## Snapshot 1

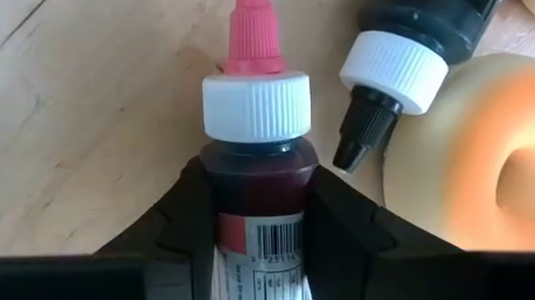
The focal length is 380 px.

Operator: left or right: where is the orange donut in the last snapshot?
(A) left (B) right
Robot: B
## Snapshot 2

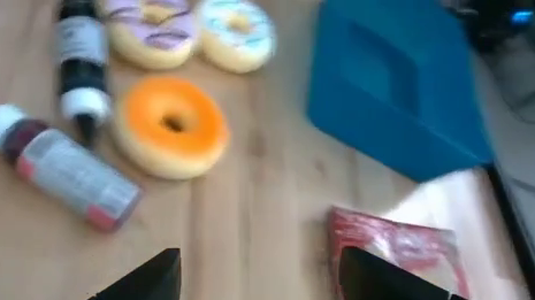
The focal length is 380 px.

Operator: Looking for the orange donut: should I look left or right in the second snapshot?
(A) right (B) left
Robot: B
